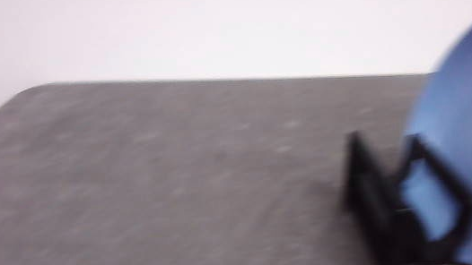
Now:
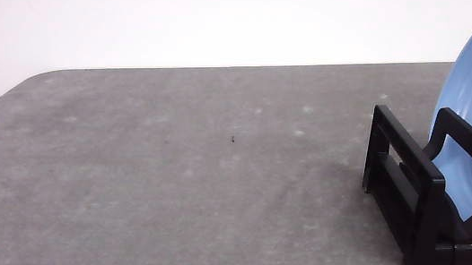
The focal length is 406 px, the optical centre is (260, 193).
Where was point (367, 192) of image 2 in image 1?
[347, 210]
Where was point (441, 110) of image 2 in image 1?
[409, 137]
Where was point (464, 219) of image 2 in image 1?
[435, 239]
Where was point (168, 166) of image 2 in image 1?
[159, 184]
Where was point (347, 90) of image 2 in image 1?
[331, 105]
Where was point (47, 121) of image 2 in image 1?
[40, 137]
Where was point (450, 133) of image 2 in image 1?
[423, 157]
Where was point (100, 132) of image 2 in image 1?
[92, 148]
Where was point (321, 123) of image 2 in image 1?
[306, 140]
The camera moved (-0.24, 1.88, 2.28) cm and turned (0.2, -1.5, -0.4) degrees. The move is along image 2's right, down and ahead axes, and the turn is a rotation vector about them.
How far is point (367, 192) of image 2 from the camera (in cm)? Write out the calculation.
Match in image 1: (347, 210)
Lens distortion: small
Corrected for the turn = (347, 210) rotated by (-0.2, 1.5, 0.4) degrees = (358, 212)
Shift in y = 212 - 192 = 20 px
Pixels from centre = 212 - 193 = 19 px
Depth = (focal length × move down - pixels from centre × move ahead) / shift = (406 × 1.88 - 19 × 2.28) / 20 = (763.28 - 43.32) / 20 = 719.96 / 20 = 36.0 cm
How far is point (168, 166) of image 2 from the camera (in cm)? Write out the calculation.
Match in image 1: (159, 184)
Lens distortion: small
Corrected for the turn = (159, 184) rotated by (-0.2, 1.5, 0.4) degrees = (170, 185)
Shift in y = 185 - 166 = 19 px
Pixels from centre = 185 - 193 = -8 px
Depth = (focal length × move down - pixels from centre × move ahead) / shift = (406 × 1.88 - (-8) × 2.28) / 19 = (763.28 - (-18.24)) / 19 = 781.52 / 19 = 41.1 cm
